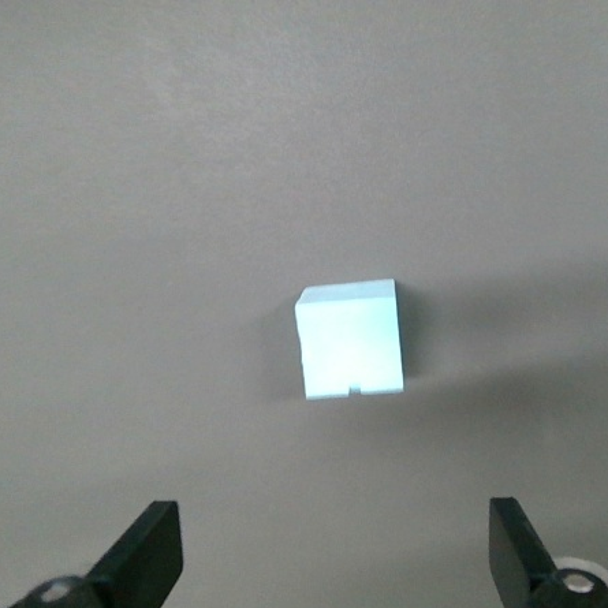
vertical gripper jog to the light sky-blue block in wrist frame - Up 2.2 inches
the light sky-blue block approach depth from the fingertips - 6.0 inches
